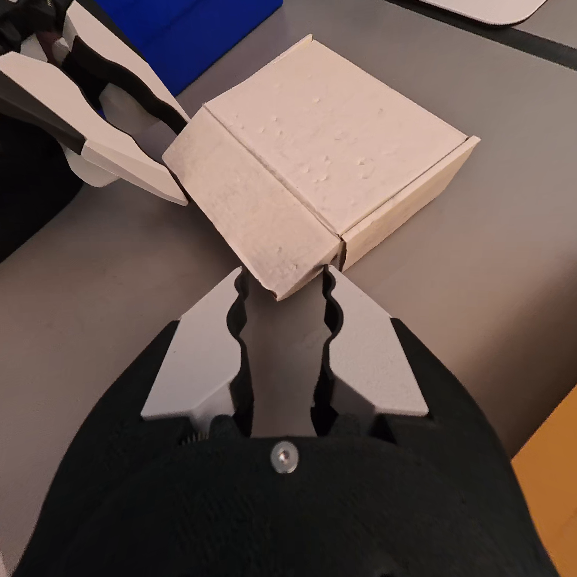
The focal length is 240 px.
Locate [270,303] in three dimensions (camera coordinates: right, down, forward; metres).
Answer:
(-0.014, 0.011, 0.189)

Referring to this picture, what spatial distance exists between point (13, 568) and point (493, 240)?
0.400 meters

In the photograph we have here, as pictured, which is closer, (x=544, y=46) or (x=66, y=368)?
(x=66, y=368)

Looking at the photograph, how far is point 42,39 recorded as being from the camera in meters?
0.146

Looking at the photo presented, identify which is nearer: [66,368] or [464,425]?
[464,425]

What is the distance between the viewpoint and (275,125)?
0.163 m

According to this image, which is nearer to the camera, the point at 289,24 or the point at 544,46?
the point at 544,46

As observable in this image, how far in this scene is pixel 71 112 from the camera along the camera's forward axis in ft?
0.425

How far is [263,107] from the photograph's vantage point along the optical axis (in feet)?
0.555

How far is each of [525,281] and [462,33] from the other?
25.8cm

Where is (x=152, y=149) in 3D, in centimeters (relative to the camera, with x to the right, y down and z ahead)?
(-14.4, -14.7, 25.7)

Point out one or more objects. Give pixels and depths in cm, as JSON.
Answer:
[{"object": "blue bin", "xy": [193, 37], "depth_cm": 24.9}, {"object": "white mailer box", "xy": [328, 150], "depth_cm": 15.1}, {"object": "grey worktop", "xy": [468, 281], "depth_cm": 17.2}]

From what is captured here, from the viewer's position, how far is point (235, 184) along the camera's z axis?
6.26 inches

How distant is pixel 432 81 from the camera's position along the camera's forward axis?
22.8 cm

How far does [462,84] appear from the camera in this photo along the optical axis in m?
0.222

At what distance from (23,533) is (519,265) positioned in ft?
1.280

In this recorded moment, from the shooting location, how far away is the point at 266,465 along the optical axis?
49 millimetres

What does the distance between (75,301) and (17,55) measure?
0.554ft
